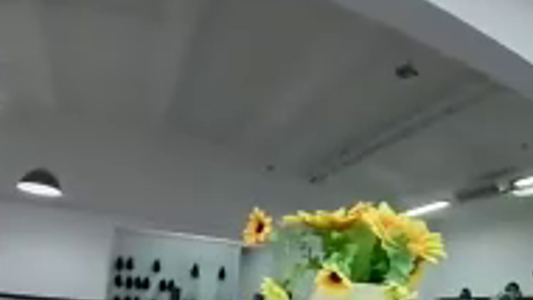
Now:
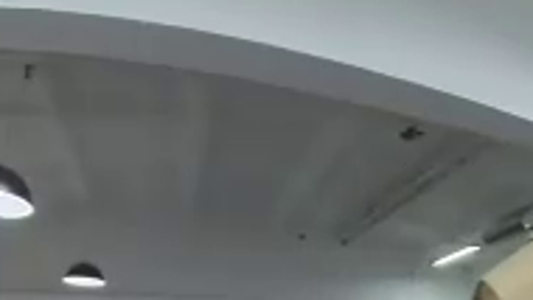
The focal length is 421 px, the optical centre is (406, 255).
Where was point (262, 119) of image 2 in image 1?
[249, 36]
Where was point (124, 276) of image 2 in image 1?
[82, 188]
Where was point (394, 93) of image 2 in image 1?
[411, 14]
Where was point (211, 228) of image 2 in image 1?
[178, 148]
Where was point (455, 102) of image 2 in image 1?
[472, 35]
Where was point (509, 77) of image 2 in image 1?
[527, 23]
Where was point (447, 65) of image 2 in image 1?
out of view
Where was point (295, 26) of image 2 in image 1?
out of view
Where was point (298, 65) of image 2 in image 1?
out of view
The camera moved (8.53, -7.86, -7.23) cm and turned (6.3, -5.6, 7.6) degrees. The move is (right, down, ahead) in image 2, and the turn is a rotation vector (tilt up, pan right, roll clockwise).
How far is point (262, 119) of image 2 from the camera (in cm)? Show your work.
Match in image 1: (249, 36)
Lens distortion: too large to triangulate
Depth by eye ≈ 329.7 cm
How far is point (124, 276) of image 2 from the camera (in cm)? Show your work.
Match in image 1: (82, 188)
Lens distortion: too large to triangulate
Depth by eye ≈ 450.9 cm
